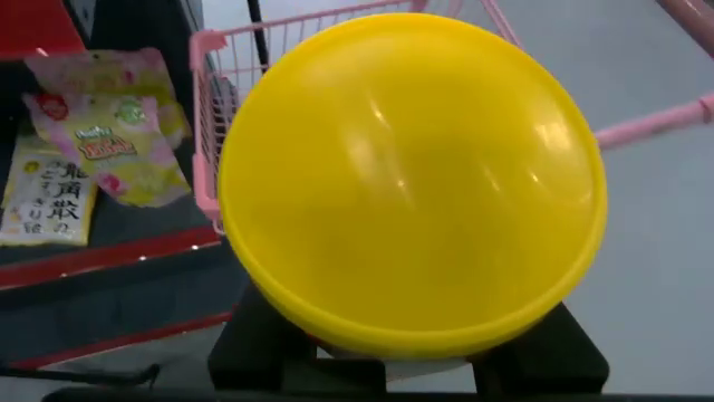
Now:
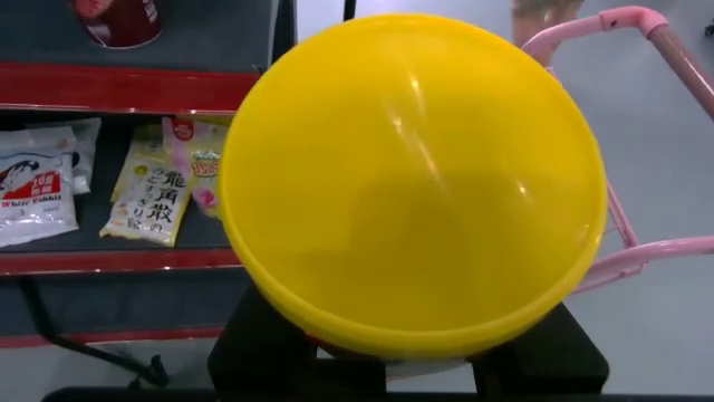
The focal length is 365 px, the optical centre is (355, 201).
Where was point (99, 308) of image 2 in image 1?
[43, 328]
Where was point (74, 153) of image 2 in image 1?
out of view
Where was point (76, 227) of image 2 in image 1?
out of view
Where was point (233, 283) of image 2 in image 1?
[189, 274]
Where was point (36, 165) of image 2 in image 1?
out of view
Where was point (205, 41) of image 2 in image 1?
out of view
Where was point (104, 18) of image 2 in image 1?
out of view
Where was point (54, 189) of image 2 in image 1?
out of view
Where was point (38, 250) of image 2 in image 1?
out of view
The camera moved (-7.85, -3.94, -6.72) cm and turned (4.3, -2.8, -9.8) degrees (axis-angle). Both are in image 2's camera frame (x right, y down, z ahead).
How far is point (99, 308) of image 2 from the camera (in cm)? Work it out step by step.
Match in image 1: (43, 328)
Lens distortion: small
With the camera's turn undone = (43, 328) rotated by (-4.3, 2.8, 9.8) degrees = (47, 300)
Shift in x = 47 - 99 = -52 px
Pixels from centre = 47 - 355 = -308 px
Depth = (focal length × move right - pixels from centre × move ahead) / shift = (365 × (-7.85) - (-308) × (-6.72)) / (-52) = (-2865.25 - 2069.76) / (-52) = -4935.01 / (-52) = 94.9 cm
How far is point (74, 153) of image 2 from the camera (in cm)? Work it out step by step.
Match in image 1: out of view, so can't triangulate
Depth ≈ 69.5 cm
